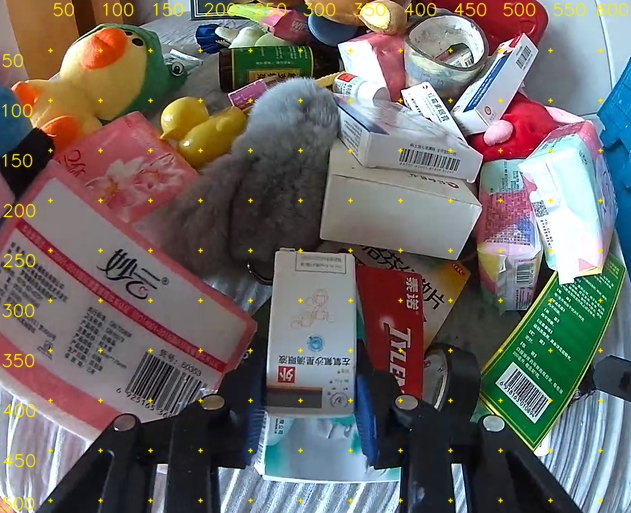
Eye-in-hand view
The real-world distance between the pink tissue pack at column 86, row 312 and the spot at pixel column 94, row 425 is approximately 44 mm.
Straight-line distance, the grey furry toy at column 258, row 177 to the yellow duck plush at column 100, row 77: 188 mm.
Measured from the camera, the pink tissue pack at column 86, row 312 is 79 mm away.
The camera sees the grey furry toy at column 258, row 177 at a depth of 141 mm.
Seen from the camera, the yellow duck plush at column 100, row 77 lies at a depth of 163 mm.
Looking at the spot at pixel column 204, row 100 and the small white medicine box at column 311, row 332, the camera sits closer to the small white medicine box at column 311, row 332.
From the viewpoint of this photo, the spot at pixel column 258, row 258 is 154 mm away.
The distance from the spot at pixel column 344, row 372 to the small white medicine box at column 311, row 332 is 18 mm.
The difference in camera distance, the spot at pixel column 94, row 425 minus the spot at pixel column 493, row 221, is -77 mm.
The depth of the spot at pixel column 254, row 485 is 118 mm.
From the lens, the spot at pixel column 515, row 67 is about 164 mm away.
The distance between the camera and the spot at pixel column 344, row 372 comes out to 92 mm.
